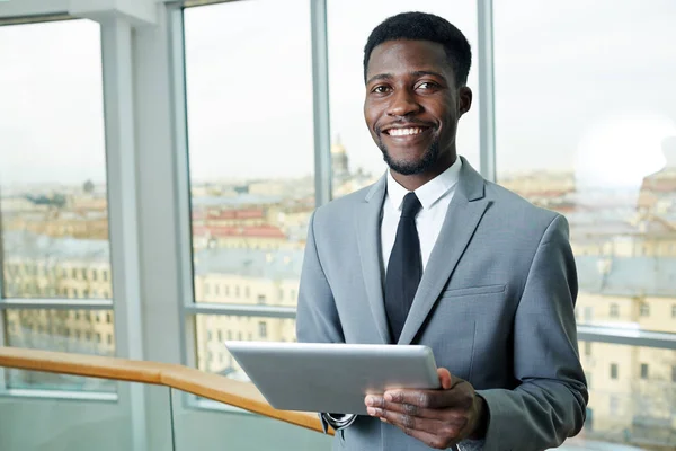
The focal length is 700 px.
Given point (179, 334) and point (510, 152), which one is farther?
point (179, 334)

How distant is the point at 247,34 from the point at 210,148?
0.89 metres

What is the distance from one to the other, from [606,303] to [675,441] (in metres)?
0.85

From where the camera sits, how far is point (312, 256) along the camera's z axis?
54.7 inches

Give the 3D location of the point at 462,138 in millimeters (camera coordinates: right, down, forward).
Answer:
(795, -558, 4496)

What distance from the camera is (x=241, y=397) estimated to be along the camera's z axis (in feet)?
7.26

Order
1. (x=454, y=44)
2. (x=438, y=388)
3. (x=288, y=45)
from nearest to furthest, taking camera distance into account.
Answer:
(x=438, y=388) → (x=454, y=44) → (x=288, y=45)

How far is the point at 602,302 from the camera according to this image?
4.20 m

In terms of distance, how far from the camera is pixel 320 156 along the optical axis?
489 centimetres

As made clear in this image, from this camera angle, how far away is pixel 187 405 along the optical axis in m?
2.47

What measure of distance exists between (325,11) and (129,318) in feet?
8.80

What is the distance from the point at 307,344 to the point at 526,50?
3.68 meters

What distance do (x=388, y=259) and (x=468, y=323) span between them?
20 cm

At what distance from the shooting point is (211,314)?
5367 mm

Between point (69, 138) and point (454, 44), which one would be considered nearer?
point (454, 44)

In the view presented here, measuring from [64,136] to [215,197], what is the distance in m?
1.27

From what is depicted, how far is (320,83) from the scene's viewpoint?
4.83 m

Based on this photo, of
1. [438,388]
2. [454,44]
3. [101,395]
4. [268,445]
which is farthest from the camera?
[101,395]

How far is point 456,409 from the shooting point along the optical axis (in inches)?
40.3

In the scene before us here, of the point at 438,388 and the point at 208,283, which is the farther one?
the point at 208,283

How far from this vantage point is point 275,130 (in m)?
5.10

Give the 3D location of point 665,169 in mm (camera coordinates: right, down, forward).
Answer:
(1854, -316, 3986)

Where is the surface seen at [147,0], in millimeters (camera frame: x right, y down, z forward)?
(-1394, -1640, 5137)
